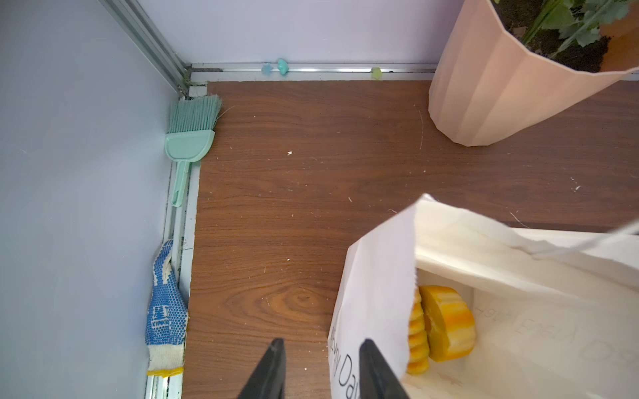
- end effector tip to the ridged loaf @ (x=417, y=338) distance (m): 0.234
- fingertip advance needed to reach the mint brush @ (x=190, y=138) (m): 0.372
- hand lateral shift for the mint brush @ (x=190, y=138) (m): 0.243 to the left
- the blue glove @ (x=165, y=311) left/right from fingers (m): 0.254 to the left
- TCP to the blue glove @ (x=165, y=311) along tool axis (m): 0.197
